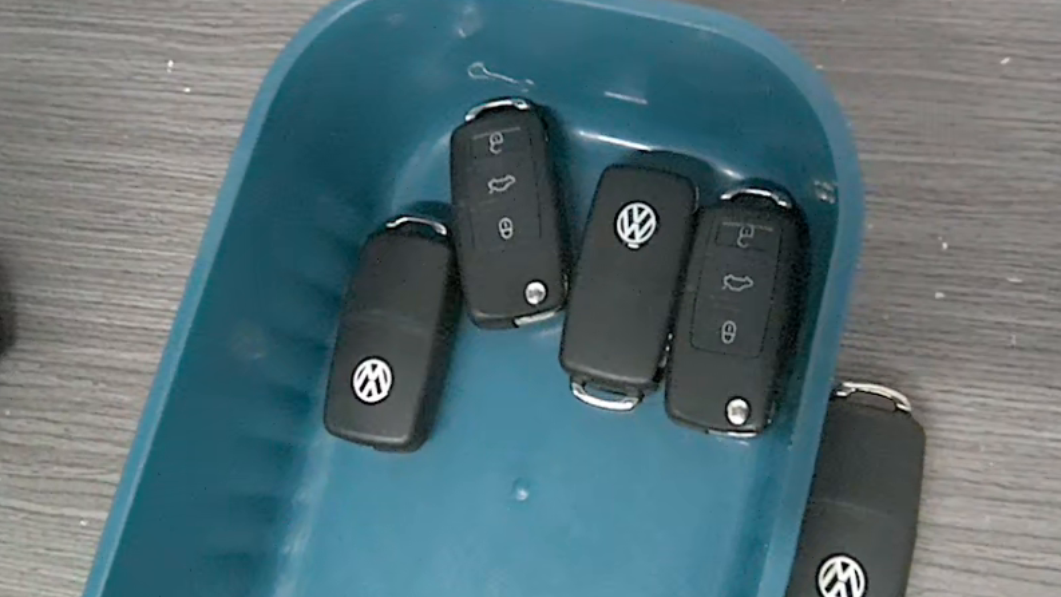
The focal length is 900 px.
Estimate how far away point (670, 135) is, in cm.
27.9
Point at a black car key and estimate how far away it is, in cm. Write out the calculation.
Location: (499, 147)
Edge pixels: (498, 102), (516, 324)
Size in the image = √((516 − 498)² + (324 − 102)²) = 223 px
Actual size ≈ 6.4 cm
Depth = focal length × actual size / size in the image = 900 × 6.4 / 223 = 25.8 cm
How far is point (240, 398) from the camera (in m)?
0.251
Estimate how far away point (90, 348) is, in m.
0.321
